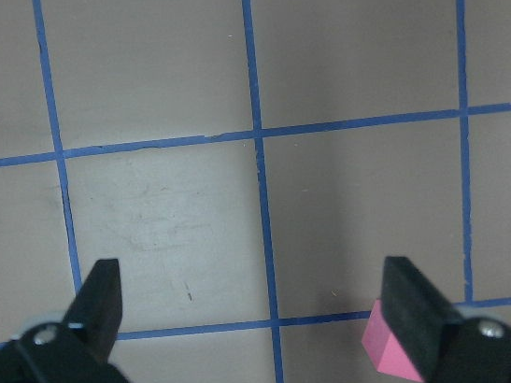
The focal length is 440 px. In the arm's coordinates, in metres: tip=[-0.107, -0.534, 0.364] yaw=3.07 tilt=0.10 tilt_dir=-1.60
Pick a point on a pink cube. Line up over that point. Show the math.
Pink cube: at (390, 358)
Where the gripper would land: (238, 160)
Error right in the image ≈ 0.164 m
Error up in the image ≈ -0.217 m
Image right, in the arm's axes = (cos(yaw), sin(yaw)) = (cos(3.07), sin(3.07)) = (-0.997, 0.072)
Image up, in the arm's axes = (-sin(yaw), cos(yaw)) = (-0.072, -0.997)
Move = error right × image right + error up × image up = 0.164 × (-0.997, 0.072) + (-0.217) × (-0.072, -0.997) = (-0.148, 0.228) m
Goal = tip + move = (-0.107, -0.534) + (-0.148, 0.228) = (-0.255, -0.306) m
Length of the move = √((-0.148)² + 0.228²) = 0.272 m
Lined up before moving (within 0.02 m)? 0.272 ≥ 0.02, so no
